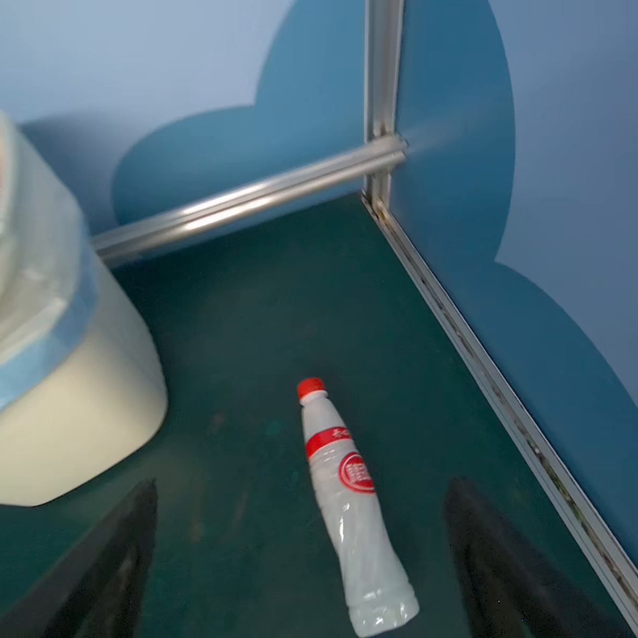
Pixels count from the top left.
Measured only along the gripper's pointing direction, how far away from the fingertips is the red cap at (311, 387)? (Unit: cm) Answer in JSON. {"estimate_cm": 24.9}
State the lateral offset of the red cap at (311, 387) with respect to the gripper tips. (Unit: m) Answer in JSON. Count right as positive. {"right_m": 0.024}
